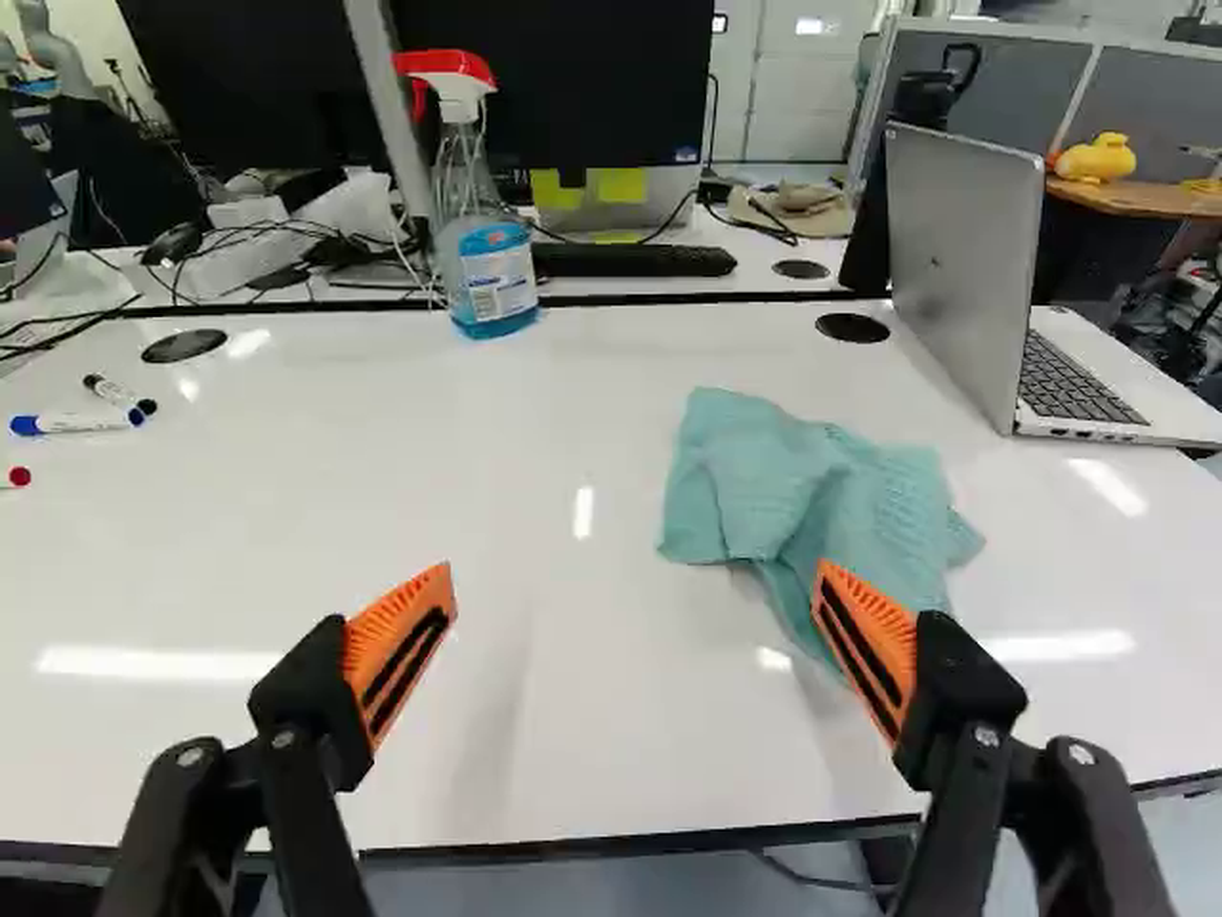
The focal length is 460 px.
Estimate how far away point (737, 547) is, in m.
0.263
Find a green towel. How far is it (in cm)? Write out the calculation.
Position in the image: (812, 497)
Edges: (663, 495), (945, 579)
Apparent span = sqrt((945 - 663)**2 + (579 - 495)**2) = 294 px
Actual span ~ 17.1 cm
Distance = focal length * actual span / apparent span = 460 * 17.1 / 294 = 26.8 cm
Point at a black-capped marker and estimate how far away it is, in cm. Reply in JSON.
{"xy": [121, 396], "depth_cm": 43.9}
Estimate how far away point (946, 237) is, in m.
0.421
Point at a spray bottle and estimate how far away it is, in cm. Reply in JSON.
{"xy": [493, 281], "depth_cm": 52.3}
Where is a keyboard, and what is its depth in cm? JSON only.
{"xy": [634, 260], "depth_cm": 70.1}
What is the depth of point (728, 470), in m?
0.293
